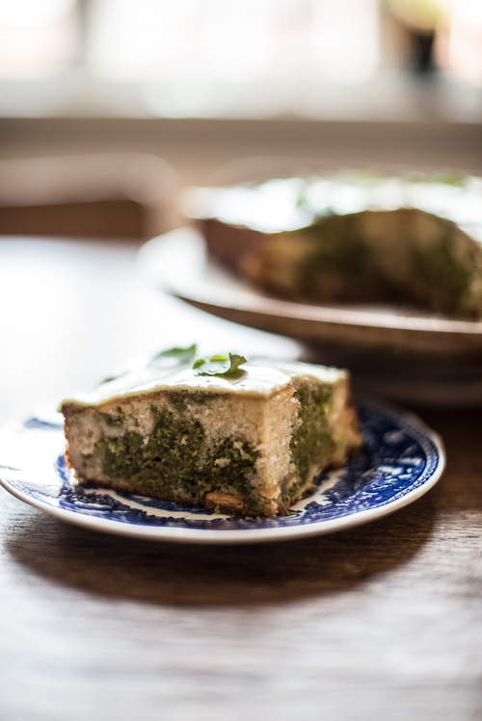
<question>Depth to the green herb garnish at column 221, row 366, please.</question>
<answer>Around 42.4 centimeters</answer>
<question>need distance the green herb garnish at column 221, row 366 to the slice of cake at column 212, row 431</question>
<answer>Around 2.7 centimeters</answer>
<question>Between the two, the slice of cake at column 212, row 431 and the green herb garnish at column 221, row 366, which is the larger?</question>
<answer>The slice of cake</answer>
